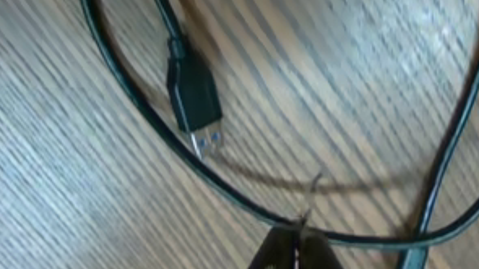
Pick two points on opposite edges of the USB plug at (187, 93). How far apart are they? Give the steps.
True size ≈ 1.8 cm
Opposite edges: (169, 97), (216, 87)
Size in pixels = √((216 - 169)² + (97 - 87)²) = 48 px
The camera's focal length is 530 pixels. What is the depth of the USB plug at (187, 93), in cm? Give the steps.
Distance = focal length × true size / size in pixels = 530 × 1.8 / 48 = 19.9 cm
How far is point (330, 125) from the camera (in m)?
0.212
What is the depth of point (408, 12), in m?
0.199
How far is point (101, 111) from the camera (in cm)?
20.5
